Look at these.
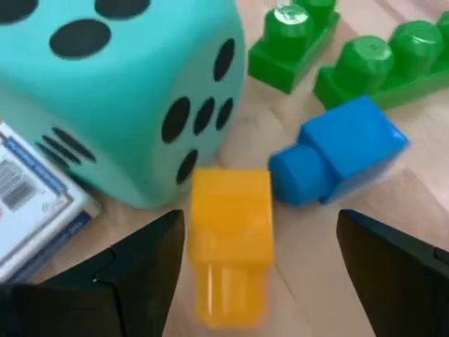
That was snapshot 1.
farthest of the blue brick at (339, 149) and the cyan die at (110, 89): the blue brick
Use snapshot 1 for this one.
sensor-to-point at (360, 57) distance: 146 mm
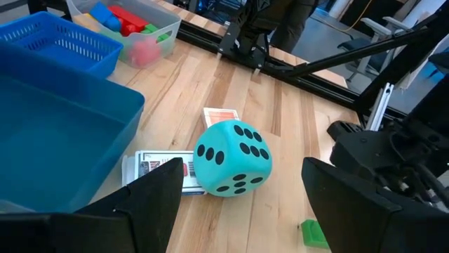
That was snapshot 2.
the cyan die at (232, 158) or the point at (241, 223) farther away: the point at (241, 223)
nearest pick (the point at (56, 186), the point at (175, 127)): the point at (56, 186)
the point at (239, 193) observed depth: 324 mm
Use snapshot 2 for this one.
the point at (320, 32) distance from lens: 3404 mm
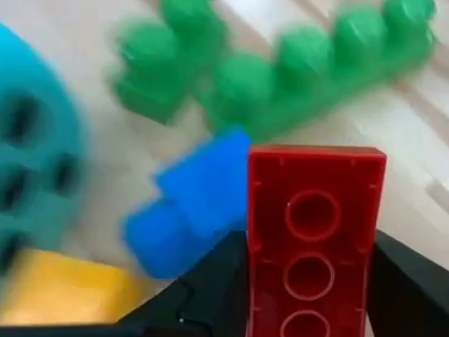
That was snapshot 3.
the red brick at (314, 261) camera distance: 88 mm
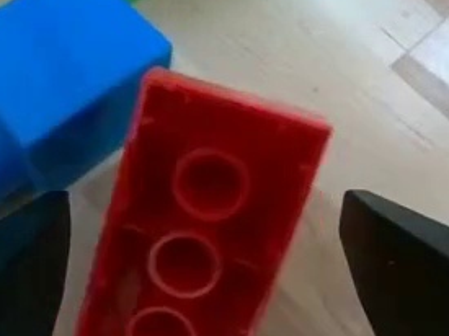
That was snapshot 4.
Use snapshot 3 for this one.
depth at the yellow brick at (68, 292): 122 mm
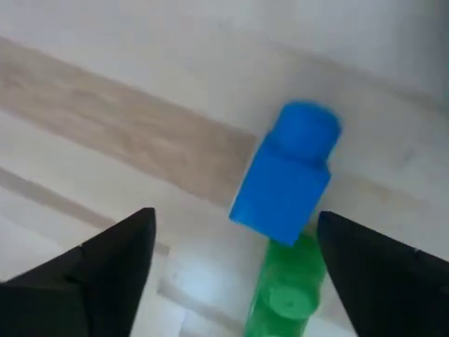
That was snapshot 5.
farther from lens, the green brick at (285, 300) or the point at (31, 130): the point at (31, 130)
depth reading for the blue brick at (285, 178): 128 mm
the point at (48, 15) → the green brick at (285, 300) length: 192 mm
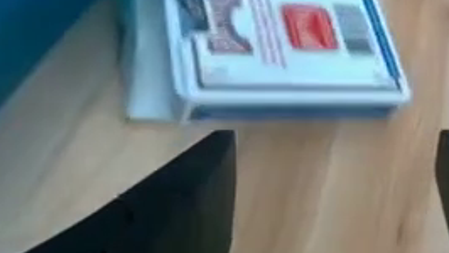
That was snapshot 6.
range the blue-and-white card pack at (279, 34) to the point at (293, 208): 63 mm
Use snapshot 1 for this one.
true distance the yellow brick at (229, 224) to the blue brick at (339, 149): 58 mm
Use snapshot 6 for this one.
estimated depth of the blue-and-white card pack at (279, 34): 202 mm
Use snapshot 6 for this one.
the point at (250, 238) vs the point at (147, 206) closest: the point at (147, 206)
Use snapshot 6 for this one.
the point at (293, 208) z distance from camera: 193 mm
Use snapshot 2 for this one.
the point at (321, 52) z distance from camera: 2850 mm
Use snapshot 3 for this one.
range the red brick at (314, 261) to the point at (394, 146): 116 mm
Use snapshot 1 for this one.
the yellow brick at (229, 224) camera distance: 112 mm
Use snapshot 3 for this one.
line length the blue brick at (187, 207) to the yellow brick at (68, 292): 44 mm
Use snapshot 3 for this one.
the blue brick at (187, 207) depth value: 135 mm
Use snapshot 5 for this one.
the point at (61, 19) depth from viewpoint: 160 mm
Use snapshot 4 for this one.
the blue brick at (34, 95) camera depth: 100 mm
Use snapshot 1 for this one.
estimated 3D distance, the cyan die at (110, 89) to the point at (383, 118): 114 mm
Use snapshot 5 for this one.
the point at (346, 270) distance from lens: 89 mm
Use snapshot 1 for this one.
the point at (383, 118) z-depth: 134 mm
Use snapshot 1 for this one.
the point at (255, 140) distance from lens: 167 mm
